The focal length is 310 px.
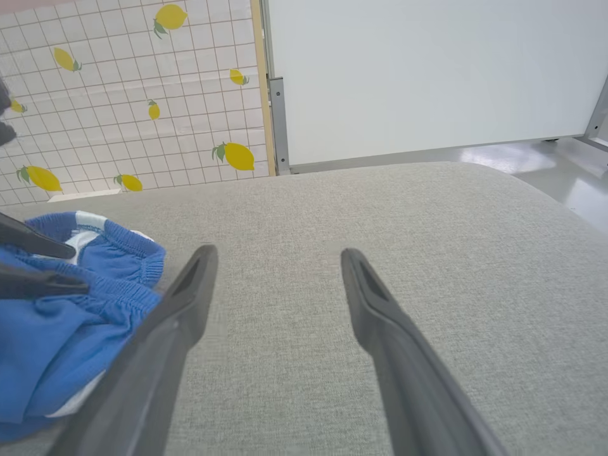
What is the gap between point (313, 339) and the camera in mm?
207

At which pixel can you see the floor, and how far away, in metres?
[591,189], 1.049 metres

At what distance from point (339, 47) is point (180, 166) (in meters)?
0.59

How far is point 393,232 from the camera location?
0.990 feet

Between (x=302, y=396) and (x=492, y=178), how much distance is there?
0.36 metres

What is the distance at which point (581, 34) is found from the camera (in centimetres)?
102.6

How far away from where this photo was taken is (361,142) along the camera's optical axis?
3.681ft

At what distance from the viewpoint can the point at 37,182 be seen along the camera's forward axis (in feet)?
2.76

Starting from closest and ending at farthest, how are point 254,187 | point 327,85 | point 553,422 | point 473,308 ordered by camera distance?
point 553,422
point 473,308
point 254,187
point 327,85

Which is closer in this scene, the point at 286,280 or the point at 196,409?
the point at 196,409

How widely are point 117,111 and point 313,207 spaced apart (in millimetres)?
718

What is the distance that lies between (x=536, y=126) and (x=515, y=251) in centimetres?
117.8

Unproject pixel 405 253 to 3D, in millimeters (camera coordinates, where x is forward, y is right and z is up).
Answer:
(276, 85, -22)

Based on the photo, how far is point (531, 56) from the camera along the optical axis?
104.1 cm

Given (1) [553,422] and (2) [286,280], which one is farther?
(2) [286,280]

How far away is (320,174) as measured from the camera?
435mm

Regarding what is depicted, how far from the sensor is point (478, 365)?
19.4cm

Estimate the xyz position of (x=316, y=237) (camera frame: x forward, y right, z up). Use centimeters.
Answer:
(29.7, 1.1, -0.9)
